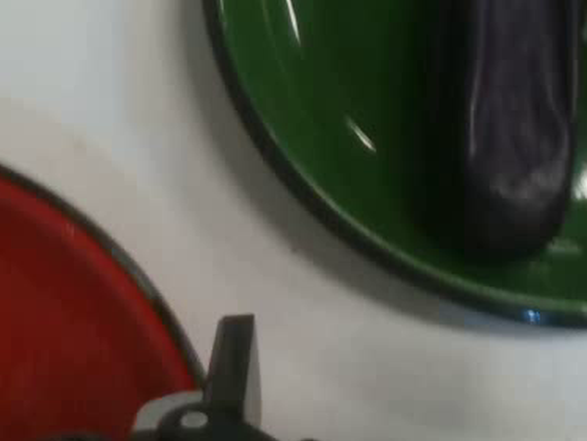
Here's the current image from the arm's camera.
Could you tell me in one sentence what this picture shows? A close view of a white surface with parts of two round, dark-rimmed dishes, one green with a dark purple eggplant-like object on it and one red, with part of a dark gripper at the bottom edge.
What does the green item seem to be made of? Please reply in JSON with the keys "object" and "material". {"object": "green plate", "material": "glossy enamel-coated metal, by the look of it"}
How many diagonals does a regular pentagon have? A regular pentagon has five diagonals.
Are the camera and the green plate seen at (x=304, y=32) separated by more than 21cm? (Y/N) Y.
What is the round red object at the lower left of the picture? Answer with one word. Plate
